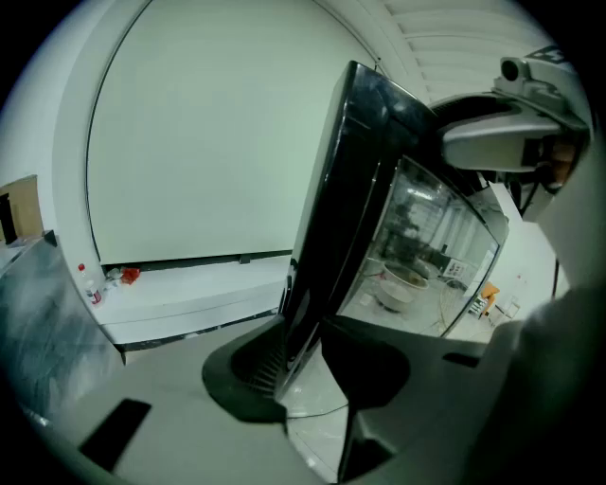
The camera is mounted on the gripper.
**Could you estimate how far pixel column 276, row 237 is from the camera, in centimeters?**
roughly 101.6 centimetres

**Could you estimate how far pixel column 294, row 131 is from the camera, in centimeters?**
roughly 74.0 centimetres

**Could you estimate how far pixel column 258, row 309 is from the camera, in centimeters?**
roughly 94.4 centimetres

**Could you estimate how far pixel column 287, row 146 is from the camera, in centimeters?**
roughly 76.0 centimetres

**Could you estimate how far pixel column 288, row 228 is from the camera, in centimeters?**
roughly 104.9 centimetres

